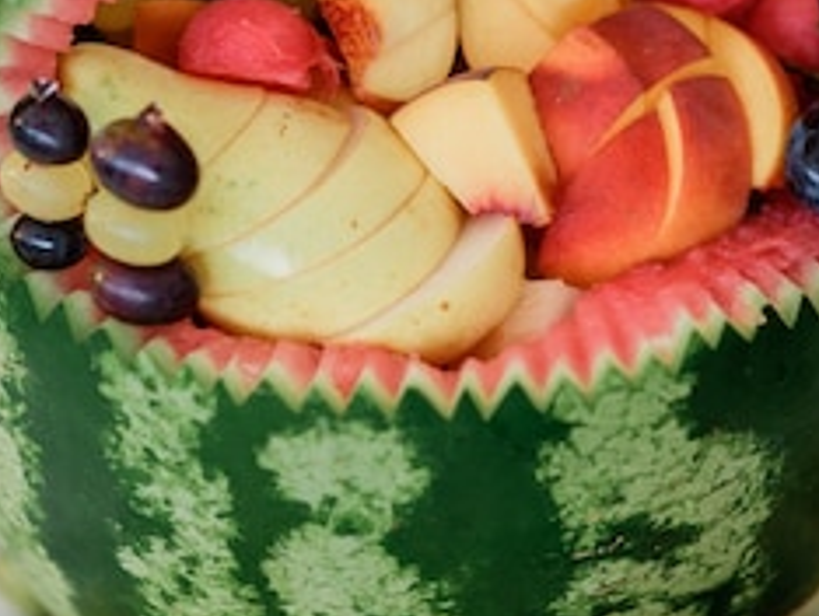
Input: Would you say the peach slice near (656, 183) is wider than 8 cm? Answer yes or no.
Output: no
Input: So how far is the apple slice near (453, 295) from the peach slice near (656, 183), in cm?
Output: 5.3
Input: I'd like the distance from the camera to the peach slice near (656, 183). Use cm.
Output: 94.8
